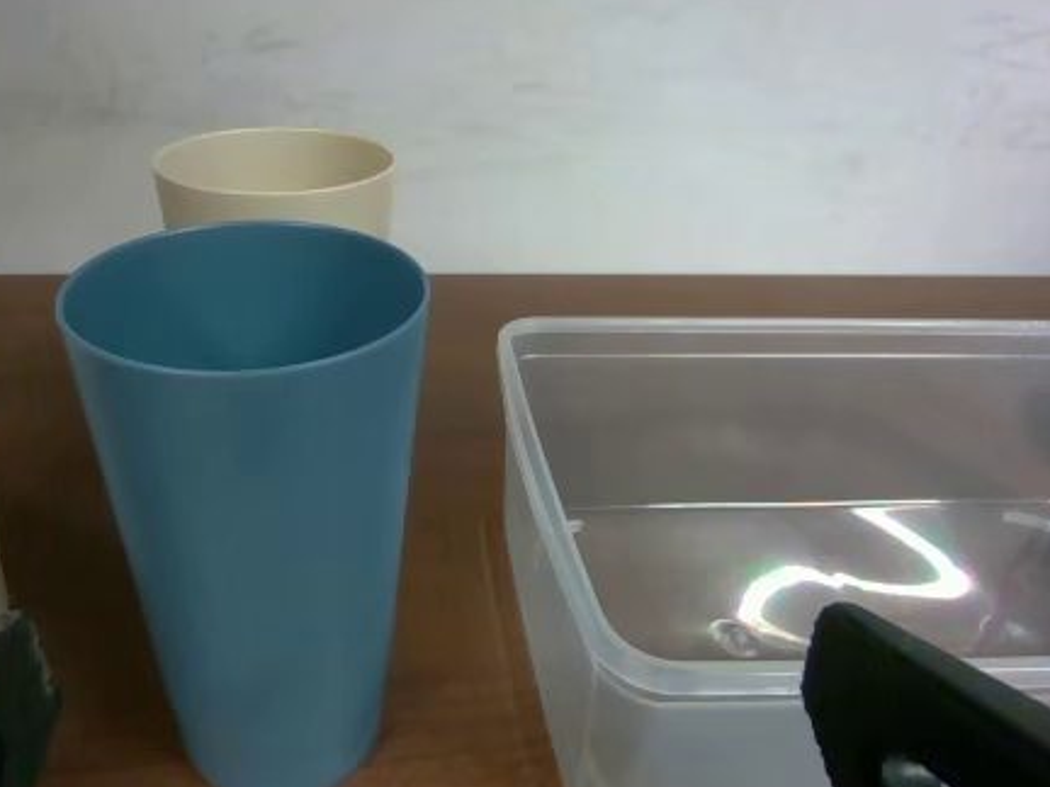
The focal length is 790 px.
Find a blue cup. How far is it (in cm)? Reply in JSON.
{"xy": [244, 324], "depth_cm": 24.7}
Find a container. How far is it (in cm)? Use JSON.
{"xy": [924, 470], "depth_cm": 38.8}
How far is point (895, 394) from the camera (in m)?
0.362
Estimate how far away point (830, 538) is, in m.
0.376
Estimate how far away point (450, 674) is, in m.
0.300
